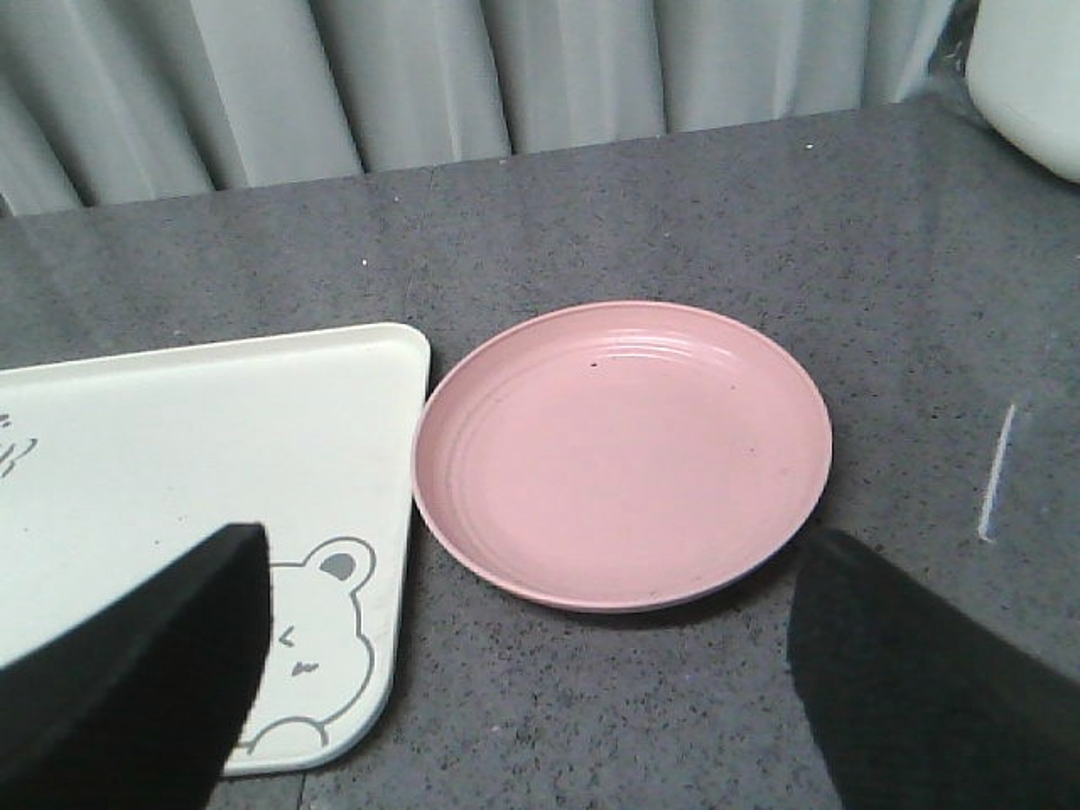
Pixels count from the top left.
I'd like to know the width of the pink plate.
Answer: 19.4 centimetres
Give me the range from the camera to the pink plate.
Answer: 42.0 centimetres
